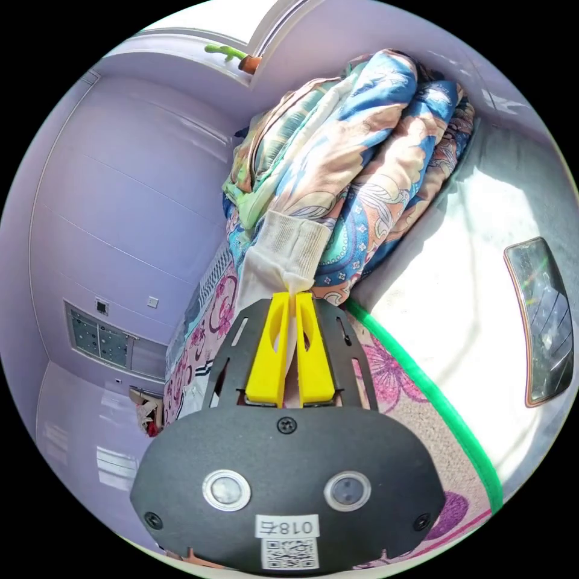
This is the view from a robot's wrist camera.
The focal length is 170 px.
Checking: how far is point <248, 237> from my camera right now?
0.312 m
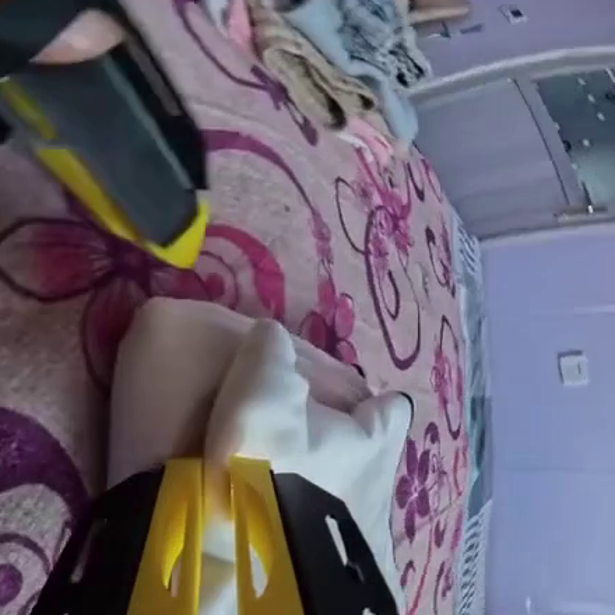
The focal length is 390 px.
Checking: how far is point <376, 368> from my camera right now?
0.452 m
